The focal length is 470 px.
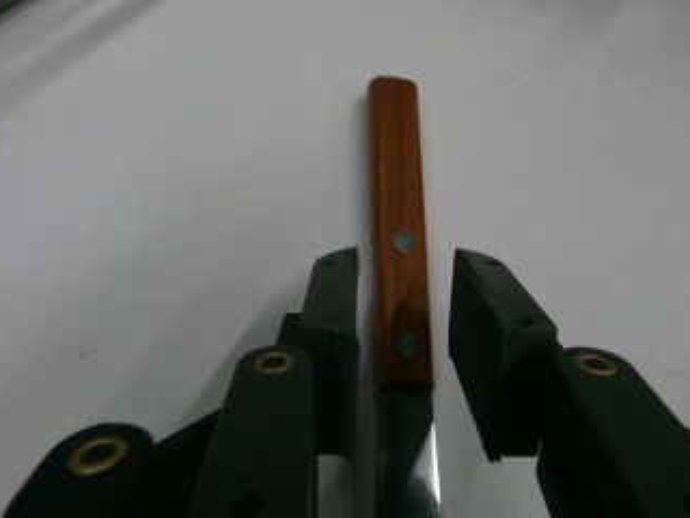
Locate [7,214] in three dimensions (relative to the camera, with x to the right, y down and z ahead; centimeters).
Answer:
(-8.7, -1.2, 12.4)

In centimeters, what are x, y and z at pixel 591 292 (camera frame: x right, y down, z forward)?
(7.1, 1.0, 13.1)

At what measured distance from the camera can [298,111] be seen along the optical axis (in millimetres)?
151

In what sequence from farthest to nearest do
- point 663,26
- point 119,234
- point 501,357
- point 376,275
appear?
point 663,26
point 119,234
point 376,275
point 501,357

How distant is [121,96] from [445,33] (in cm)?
11.7

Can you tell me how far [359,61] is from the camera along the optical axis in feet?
0.540

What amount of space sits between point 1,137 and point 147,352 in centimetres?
7.9

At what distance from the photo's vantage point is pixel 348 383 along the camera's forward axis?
0.242 ft

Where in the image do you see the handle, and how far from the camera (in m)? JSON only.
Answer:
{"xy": [397, 203], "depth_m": 0.111}

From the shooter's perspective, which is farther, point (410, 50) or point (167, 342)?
point (410, 50)

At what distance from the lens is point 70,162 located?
0.134m

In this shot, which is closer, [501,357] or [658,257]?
[501,357]

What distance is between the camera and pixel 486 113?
0.160 meters

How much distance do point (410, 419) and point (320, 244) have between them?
0.188 feet

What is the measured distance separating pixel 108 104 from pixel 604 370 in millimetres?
148

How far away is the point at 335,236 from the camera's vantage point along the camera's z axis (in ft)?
0.431

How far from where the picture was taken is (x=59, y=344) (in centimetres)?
11.0

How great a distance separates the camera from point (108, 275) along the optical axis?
120mm
